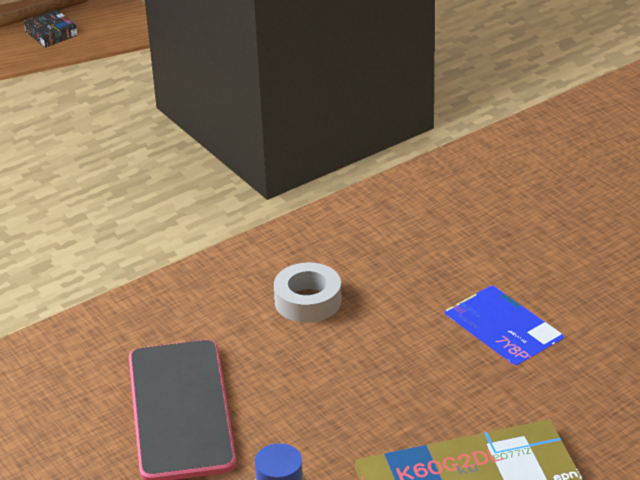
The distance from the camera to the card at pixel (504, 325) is 4.4 ft.
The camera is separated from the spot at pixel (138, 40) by 10.9 ft.
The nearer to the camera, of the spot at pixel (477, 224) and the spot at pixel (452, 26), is the spot at pixel (477, 224).
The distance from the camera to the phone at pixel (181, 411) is 4.1 ft.
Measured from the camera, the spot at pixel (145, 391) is 4.2 ft away.
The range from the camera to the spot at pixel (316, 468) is 4.0 ft.
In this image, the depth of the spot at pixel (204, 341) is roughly 4.3 ft.
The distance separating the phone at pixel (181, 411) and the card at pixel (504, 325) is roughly 0.9 ft.
